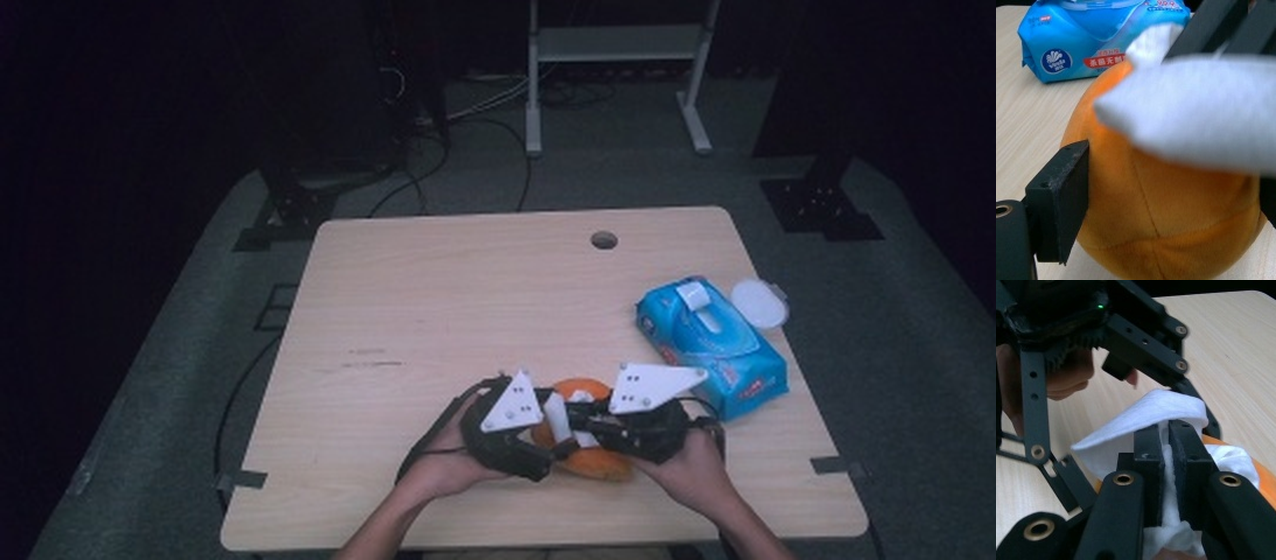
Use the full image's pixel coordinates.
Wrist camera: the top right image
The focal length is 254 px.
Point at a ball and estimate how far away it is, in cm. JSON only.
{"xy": [1159, 222], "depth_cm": 7.8}
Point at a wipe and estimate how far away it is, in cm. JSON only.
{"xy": [1228, 114], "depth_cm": 4.9}
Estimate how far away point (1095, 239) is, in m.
0.087
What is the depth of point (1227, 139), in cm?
5.0
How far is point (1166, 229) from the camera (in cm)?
7.9
